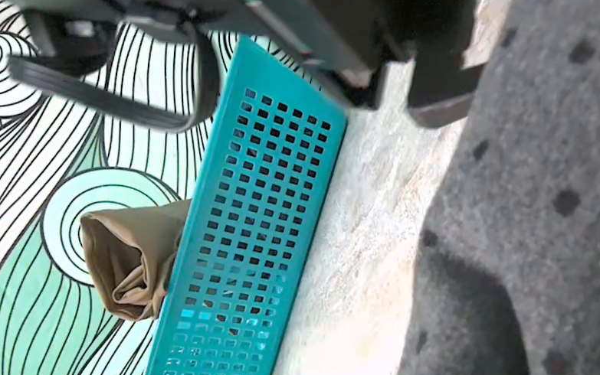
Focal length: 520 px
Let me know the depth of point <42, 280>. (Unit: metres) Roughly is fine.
That's 0.70 m.

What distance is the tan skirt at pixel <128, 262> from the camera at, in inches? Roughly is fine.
Roughly 19 in from the viewpoint.

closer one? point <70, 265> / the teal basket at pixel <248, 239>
The teal basket at pixel <248, 239> is nearer the lens.

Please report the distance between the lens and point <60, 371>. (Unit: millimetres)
706 mm or so.

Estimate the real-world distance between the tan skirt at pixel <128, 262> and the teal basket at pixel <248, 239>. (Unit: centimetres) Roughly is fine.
Straight line: 10 cm.

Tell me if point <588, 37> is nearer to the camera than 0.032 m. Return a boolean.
false

